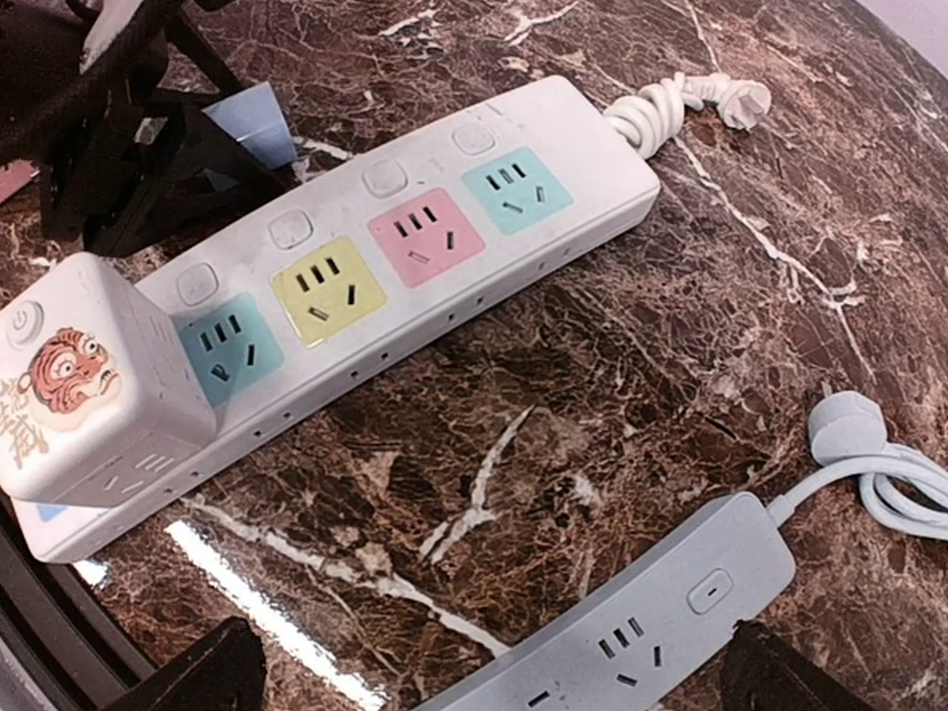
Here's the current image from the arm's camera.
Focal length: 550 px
To slip past the plug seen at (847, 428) without contact, should the gripper travel along the right or left part of the frame?
1. left
2. right
1. left
Would it be a mistake to describe the power strip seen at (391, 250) as being to the right of the plug in this photo?
1. no
2. yes
2. yes
Turn the image a quarter turn counterclockwise. Which of the plug or the power strip would then be further right?
1. the plug
2. the power strip
1. the plug
